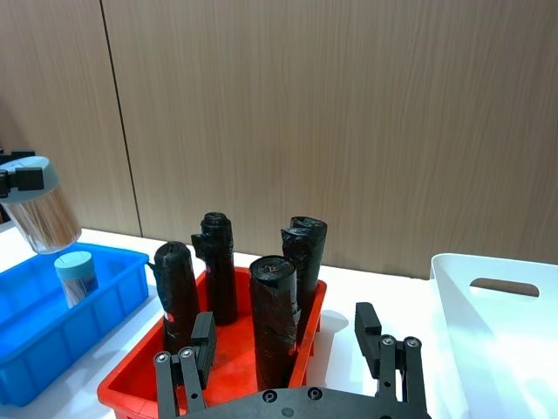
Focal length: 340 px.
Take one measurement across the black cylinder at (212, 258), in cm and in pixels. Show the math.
Real size ~ 16.0 cm
Opposite edges: (210, 212), (217, 324)
Apparent size = sqrt((217 - 210)**2 + (324 - 212)**2) = 112 px
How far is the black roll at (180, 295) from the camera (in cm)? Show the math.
Real size ~ 3.8 cm
Opposite edges: (160, 299), (196, 293)
Apparent size = sqrt((196 - 160)**2 + (299 - 293)**2) = 36 px
Depth = focal length * real size / apparent size = 340 * 3.8 / 36 = 35.9 cm
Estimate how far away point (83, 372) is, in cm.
41.7
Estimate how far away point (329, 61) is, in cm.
52.1
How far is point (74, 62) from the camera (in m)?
0.653
